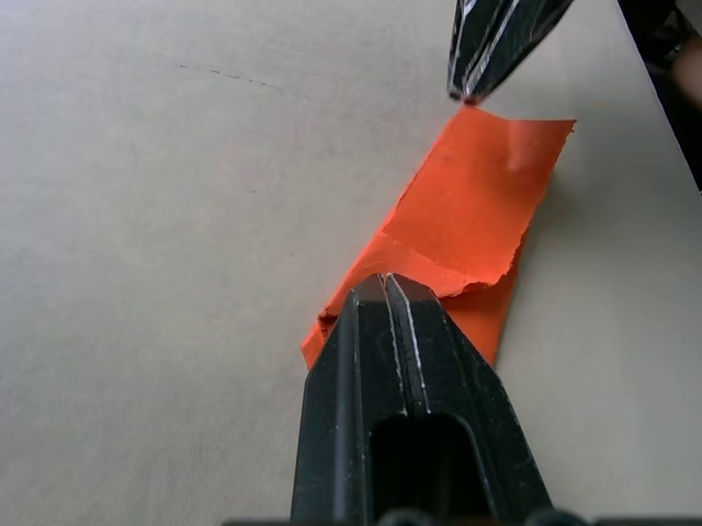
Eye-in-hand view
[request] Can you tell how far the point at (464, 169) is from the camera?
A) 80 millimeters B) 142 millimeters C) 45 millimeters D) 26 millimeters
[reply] B
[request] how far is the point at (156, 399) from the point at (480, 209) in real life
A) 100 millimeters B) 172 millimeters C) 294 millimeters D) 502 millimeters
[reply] A
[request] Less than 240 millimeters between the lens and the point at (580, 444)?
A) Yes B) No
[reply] A
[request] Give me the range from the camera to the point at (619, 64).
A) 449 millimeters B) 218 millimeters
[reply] B
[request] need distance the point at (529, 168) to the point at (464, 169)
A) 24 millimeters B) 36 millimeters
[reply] A
